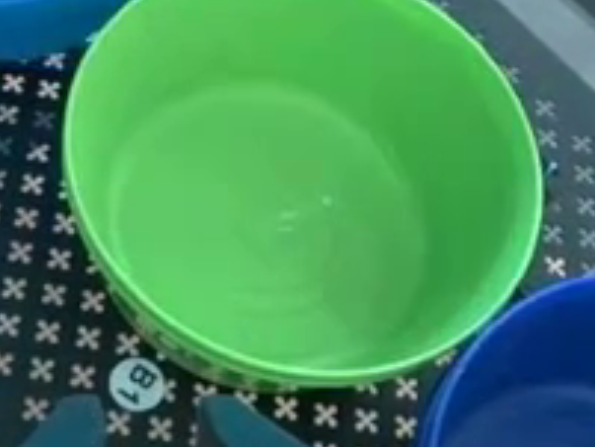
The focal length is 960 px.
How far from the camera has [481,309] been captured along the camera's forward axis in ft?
0.790

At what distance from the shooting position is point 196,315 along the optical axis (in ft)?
0.878

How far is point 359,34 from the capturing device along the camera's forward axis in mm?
285

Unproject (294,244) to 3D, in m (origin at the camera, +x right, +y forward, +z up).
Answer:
(-0.002, 0.286, -0.006)

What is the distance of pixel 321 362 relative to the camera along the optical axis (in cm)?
26.7

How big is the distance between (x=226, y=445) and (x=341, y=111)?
8.50 inches

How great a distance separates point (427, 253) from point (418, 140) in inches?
1.28

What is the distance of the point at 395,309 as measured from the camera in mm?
279

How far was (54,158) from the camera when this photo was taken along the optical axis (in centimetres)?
28.3

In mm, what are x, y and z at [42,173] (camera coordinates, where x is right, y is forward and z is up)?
(-75, 280, 15)

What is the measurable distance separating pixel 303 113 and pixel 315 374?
104 mm

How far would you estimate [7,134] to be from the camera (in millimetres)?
282

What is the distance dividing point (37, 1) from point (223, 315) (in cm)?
9.8

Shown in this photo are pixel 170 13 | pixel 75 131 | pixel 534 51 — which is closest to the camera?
pixel 75 131

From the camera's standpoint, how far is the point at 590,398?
268mm

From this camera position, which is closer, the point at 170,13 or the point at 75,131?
the point at 75,131

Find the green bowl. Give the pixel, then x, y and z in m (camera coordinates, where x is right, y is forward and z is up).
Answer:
(306, 173), at (0.001, 0.296, 0.015)

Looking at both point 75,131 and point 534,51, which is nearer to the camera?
point 75,131
